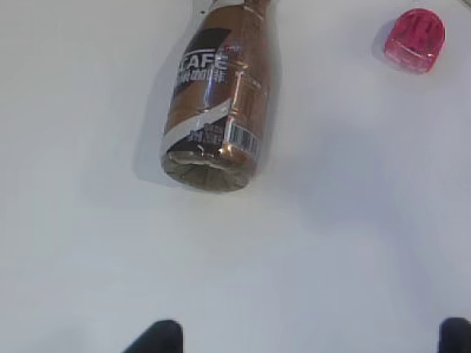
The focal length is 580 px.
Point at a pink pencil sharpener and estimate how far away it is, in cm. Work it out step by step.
Pixel: (414, 43)
Endpoints: (401, 68), (431, 12)
Span in the image = √((431 - 401)² + (68 - 12)²) = 64 px
Actual span ≈ 4.2 cm
Depth = focal length × actual span / span in the image = 580 × 4.2 / 64 = 38.1 cm
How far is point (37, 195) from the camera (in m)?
0.368
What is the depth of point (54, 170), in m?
0.373
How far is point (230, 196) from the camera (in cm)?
37.6
